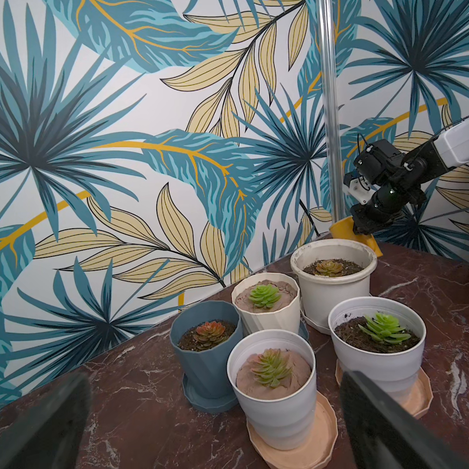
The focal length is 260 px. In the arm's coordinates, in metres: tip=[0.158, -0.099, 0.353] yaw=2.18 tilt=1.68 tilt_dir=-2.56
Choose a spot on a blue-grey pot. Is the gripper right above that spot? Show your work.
Blue-grey pot: pixel (205, 365)
Where the gripper would land: below the picture
Gap right in the picture: about -0.066 m
Gap up in the picture: about 0.267 m
Picture right, in the arm's axes = (cos(yaw), sin(yaw)) = (cos(2.18), sin(2.18)) = (-0.572, 0.820)
Picture up, in the arm's axes = (-sin(yaw), cos(yaw)) = (-0.820, -0.572)
Move = gap right * picture right + gap up * picture up = -0.066 * (-0.572, 0.820) + 0.267 * (-0.820, -0.572) = (-0.181, -0.207) m
Goal = tip + move = (0.158, -0.099) + (-0.181, -0.207) = (-0.023, -0.306) m
Length of the move = sqrt((-0.181)^2 + (-0.207)^2) = 0.275 m
Lined up (within 0.02 m)? 0.275 >= 0.02, so no
